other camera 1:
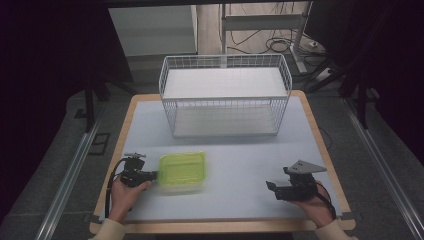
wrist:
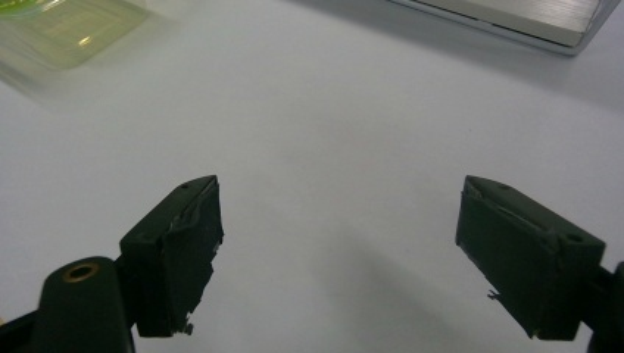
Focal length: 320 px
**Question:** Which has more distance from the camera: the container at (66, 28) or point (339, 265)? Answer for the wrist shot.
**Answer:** The container at (66, 28)

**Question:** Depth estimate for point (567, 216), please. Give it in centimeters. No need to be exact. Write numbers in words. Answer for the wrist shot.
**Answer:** Fifteen centimetres

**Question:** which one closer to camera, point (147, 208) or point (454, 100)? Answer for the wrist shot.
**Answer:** Point (147, 208)

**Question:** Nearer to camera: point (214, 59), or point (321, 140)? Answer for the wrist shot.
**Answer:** Point (321, 140)

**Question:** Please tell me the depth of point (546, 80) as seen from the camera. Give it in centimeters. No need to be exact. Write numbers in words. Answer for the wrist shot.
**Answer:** Twenty centimetres

